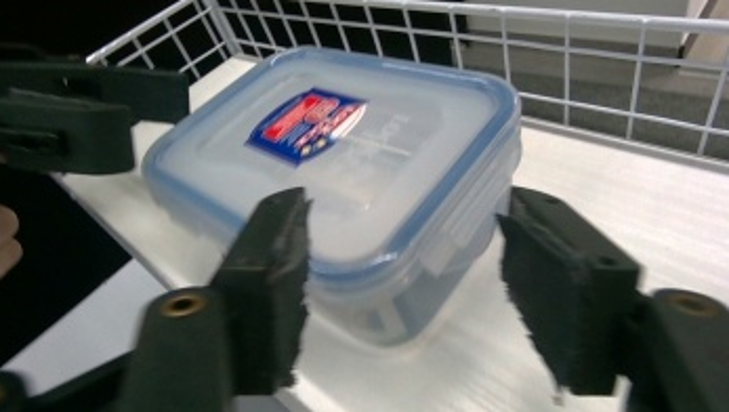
Seen from the camera, which is farther off, the surface at <76, 183> or the surface at <97, 116>? The surface at <76, 183> is farther.
Which of the surface at <492, 244> and the surface at <322, 400> is at the greater distance from the camera? The surface at <492, 244> is the farther one.
Is the surface at <141, 200> nearer the camera than the surface at <358, 396> is? No
From where this photo was taken, how far away is the surface at <253, 160>? That's 15.4 cm.
Estimate the true distance between the surface at <141, 200> and the surface at <253, 160>. Straight line: 12.4 cm.
